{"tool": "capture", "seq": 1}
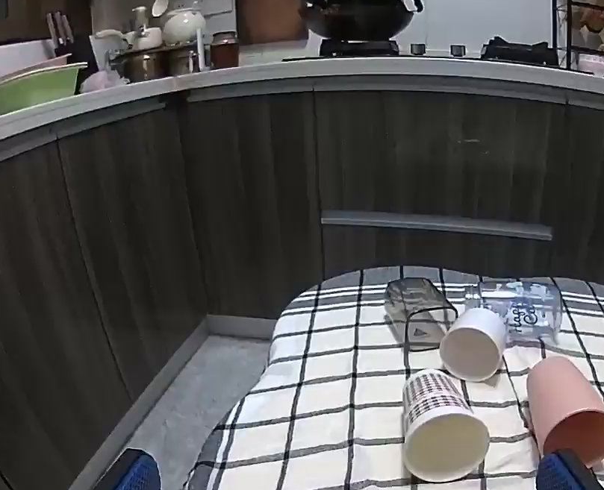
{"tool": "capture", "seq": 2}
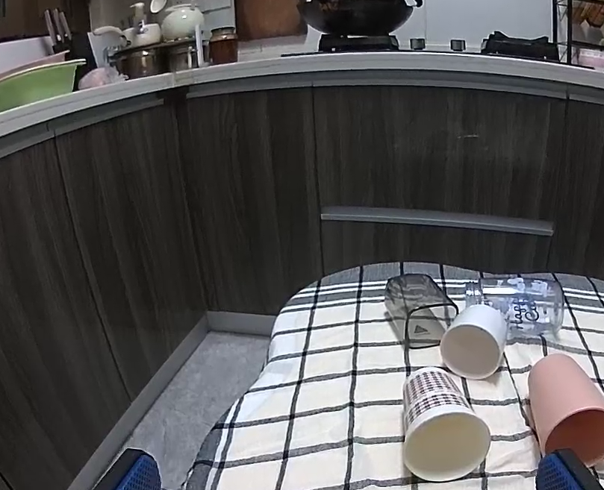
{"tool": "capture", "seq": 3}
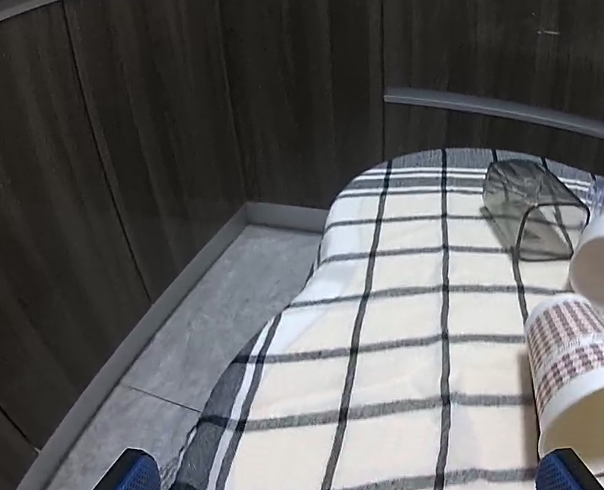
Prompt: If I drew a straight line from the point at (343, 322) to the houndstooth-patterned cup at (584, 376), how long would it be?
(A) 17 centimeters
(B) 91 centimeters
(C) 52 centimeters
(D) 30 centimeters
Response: (A) 17 centimeters

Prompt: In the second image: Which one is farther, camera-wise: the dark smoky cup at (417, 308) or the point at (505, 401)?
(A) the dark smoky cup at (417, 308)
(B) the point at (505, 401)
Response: (A) the dark smoky cup at (417, 308)

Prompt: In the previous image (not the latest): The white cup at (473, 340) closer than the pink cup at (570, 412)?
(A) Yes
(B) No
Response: (B) No

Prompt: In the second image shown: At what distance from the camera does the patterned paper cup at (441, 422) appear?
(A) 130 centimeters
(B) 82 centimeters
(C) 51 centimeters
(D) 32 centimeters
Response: (D) 32 centimeters

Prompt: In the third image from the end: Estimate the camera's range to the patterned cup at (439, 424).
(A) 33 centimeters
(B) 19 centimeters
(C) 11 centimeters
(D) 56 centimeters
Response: (A) 33 centimeters

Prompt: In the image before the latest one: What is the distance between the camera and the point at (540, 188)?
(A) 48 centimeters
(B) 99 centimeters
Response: (B) 99 centimeters

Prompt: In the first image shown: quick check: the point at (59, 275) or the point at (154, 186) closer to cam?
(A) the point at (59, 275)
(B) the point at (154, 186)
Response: (A) the point at (59, 275)

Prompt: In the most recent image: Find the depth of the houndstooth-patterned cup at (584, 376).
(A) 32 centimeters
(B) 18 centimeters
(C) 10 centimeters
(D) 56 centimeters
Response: (B) 18 centimeters

